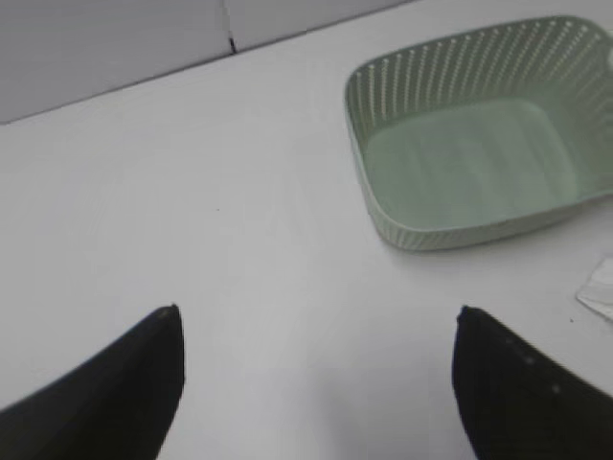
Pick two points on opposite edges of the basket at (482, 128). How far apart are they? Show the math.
Real span ≈ 16.9 cm
Opposite edges: (469, 31), (513, 233)
Apparent span = √((513 − 469)² + (233 − 31)²) = 207 px
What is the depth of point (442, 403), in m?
0.35
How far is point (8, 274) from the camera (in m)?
0.39
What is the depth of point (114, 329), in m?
0.38
